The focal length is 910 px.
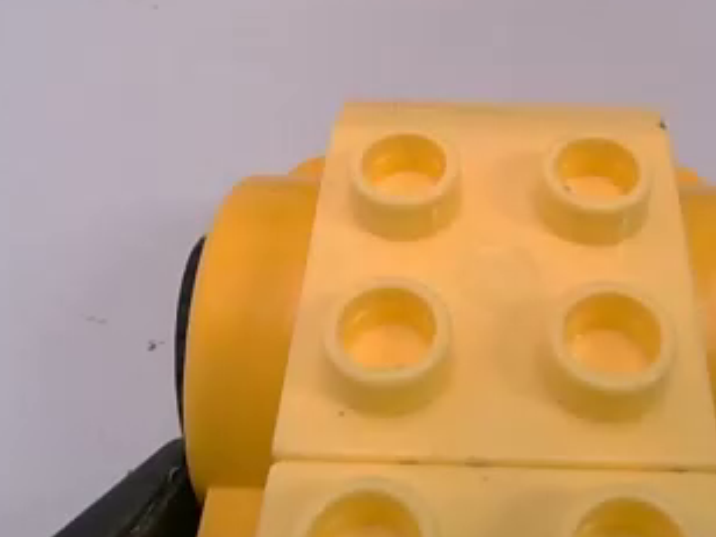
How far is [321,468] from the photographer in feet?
0.23

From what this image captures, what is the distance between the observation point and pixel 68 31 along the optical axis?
159 mm

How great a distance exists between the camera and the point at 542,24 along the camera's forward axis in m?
0.15

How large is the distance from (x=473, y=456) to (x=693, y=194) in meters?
0.04

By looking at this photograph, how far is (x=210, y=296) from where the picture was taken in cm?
8.6

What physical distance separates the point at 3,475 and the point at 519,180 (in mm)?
73

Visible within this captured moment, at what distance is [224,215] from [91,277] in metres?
0.05

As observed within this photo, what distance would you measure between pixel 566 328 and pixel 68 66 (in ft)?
0.36

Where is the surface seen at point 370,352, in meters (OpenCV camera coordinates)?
(0.001, 0.007, 0.075)

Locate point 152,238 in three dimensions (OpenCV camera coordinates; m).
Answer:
(-0.029, -0.005, 0.133)

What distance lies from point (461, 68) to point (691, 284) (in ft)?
0.25

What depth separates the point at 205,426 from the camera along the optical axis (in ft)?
0.28

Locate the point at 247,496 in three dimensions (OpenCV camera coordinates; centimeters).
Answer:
(-0.9, 2.0, 8.5)

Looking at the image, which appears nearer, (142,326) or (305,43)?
(142,326)

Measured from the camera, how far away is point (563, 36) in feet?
0.47

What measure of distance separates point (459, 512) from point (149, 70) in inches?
4.21

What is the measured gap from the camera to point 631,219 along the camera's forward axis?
0.255ft

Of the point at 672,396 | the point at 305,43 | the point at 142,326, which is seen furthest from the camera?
the point at 305,43

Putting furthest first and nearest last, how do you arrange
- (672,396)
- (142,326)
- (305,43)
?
(305,43) > (142,326) > (672,396)

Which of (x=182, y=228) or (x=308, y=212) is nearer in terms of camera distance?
(x=308, y=212)

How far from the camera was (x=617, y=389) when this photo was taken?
0.07m

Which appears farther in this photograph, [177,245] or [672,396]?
[177,245]

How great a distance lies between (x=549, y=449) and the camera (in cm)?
6.8
